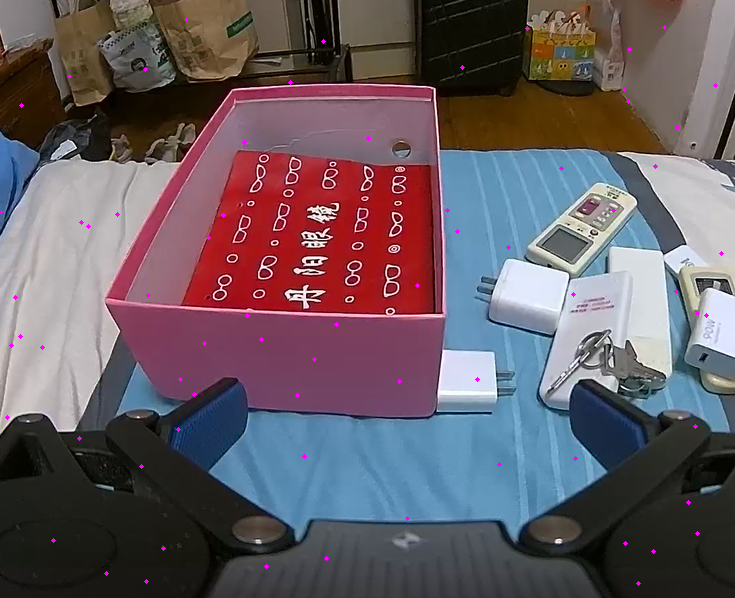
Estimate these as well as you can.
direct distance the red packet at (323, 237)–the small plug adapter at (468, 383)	185 millimeters.
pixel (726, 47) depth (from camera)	1033 millimeters.
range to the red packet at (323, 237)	437 millimeters.
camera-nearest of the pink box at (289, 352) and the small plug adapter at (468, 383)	The pink box.
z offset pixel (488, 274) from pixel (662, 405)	112 millimeters.
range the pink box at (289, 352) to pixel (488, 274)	213 millimeters.
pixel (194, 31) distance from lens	1317 millimeters.
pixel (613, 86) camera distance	1656 millimeters.
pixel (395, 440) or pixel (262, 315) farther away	Pixel (395, 440).
